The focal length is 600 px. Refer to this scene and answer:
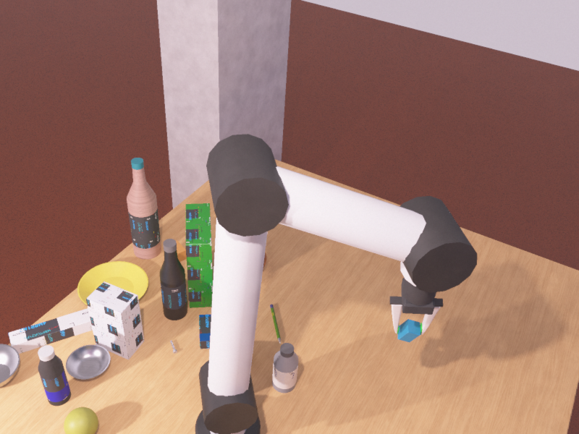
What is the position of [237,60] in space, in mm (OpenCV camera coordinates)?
(-194, -580, 2228)

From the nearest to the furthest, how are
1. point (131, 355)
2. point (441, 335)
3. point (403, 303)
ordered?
1. point (403, 303)
2. point (131, 355)
3. point (441, 335)

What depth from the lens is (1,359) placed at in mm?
1366

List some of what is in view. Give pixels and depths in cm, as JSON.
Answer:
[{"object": "box", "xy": [199, 254], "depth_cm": 142.4}, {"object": "bottle", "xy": [173, 283], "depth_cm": 142.0}, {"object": "bowl", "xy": [87, 362], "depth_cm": 138.2}]

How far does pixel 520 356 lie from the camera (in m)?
1.478

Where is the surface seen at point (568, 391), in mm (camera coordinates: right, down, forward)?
(651, 408, 1404)

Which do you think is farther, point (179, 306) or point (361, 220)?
point (179, 306)

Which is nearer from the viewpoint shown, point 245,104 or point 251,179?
point 251,179

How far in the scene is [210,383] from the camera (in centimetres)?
112.5

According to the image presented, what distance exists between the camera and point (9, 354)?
1.364 metres

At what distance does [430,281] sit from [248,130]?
1711 mm

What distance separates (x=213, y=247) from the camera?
1720 mm

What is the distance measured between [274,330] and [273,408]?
0.222 m

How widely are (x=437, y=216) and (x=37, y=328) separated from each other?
0.993 metres

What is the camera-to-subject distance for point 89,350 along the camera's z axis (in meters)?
1.394

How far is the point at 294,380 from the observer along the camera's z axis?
4.401 ft

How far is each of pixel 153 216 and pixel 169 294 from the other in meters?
0.248

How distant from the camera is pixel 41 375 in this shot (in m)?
1.233
